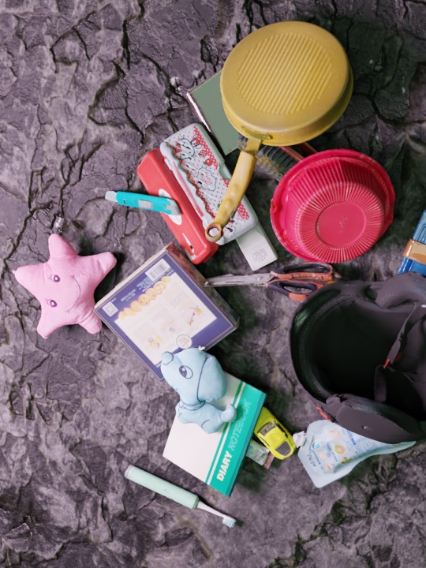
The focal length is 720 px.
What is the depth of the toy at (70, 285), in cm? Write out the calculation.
Edges: (51, 234), (51, 334)
Physical span ≈ 17.9 cm
Apparent span = 334 − 234 = 100 px
Depth = focal length × physical span / apparent span = 720 × 17.9 / 100 = 128.9 cm
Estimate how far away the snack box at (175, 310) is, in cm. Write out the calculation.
Edges: (140, 265), (211, 347)
Physical span ≈ 18.7 cm
Apparent span = √((211 − 140)² + (347 − 265)²) = 108 px
Depth = focal length × physical span / apparent span = 720 × 18.7 / 108 = 124.7 cm
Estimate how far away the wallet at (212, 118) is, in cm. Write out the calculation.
Edges: (199, 85), (237, 149)
Physical span ≈ 12.1 cm
Apparent span = √((237 − 199)² + (149 − 85)²) = 74 px
Depth = focal length × physical span / apparent span = 720 × 12.1 / 74 = 117.7 cm
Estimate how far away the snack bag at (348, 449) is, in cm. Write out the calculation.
Edges: (316, 487), (416, 442)
Physical span ≈ 18.3 cm
Apparent span = √((416 − 316)² + (487 − 442)²) = 110 px
Depth = focal length × physical span / apparent span = 720 × 18.3 / 110 = 119.8 cm
